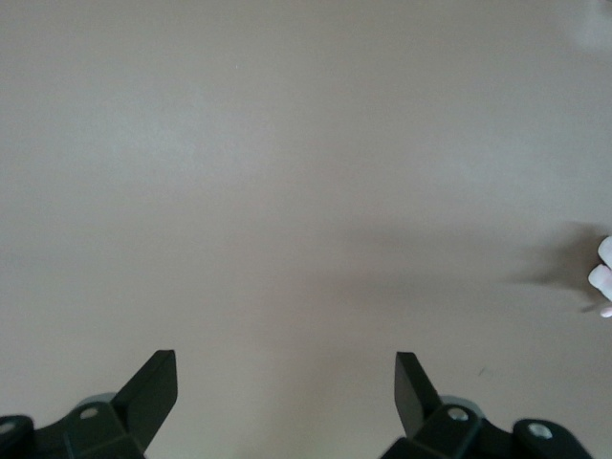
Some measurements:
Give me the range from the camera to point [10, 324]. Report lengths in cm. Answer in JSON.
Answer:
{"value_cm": 63.2}
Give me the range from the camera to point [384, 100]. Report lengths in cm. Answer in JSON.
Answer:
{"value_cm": 60.1}
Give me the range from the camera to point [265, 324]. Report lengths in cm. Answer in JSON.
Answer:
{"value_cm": 64.9}
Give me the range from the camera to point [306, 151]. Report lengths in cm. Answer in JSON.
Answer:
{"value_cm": 60.8}
